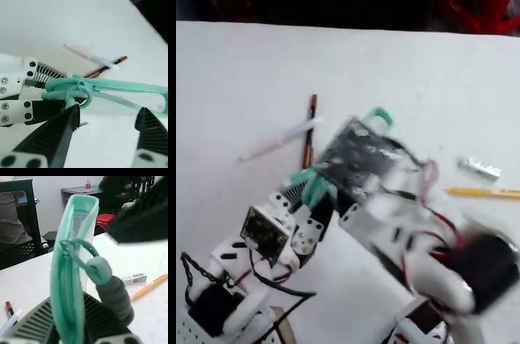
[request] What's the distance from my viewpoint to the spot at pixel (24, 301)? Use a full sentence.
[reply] Measured from the camera, the spot at pixel (24, 301) is 34.0 cm away.
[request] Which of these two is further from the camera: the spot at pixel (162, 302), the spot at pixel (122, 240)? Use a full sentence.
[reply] Measured from the camera, the farther of the spot at pixel (162, 302) and the spot at pixel (122, 240) is the spot at pixel (162, 302).
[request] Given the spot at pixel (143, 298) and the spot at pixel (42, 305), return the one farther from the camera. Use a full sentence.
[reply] Depth comparison of the spot at pixel (143, 298) and the spot at pixel (42, 305): the farther is the spot at pixel (143, 298).
